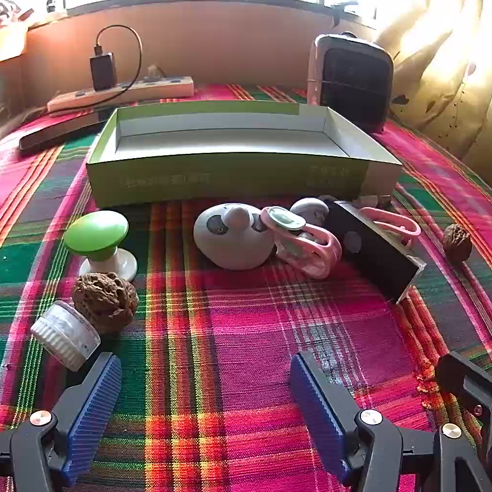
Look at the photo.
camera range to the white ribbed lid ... 10.9 centimetres.
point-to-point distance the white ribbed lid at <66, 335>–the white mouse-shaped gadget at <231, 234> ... 9.4 centimetres.
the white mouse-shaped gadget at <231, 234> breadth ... 3.7 centimetres.
